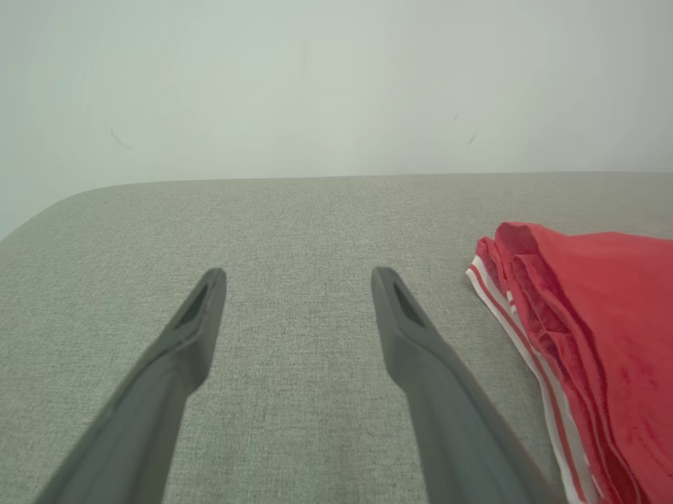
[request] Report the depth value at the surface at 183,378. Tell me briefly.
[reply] Roughly 7.5 cm from the viewpoint.
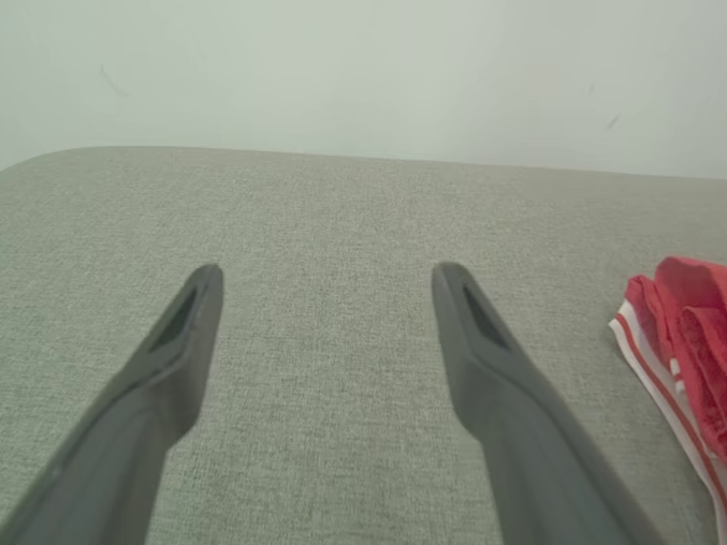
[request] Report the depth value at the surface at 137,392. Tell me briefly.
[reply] Roughly 7.5 cm from the viewpoint.
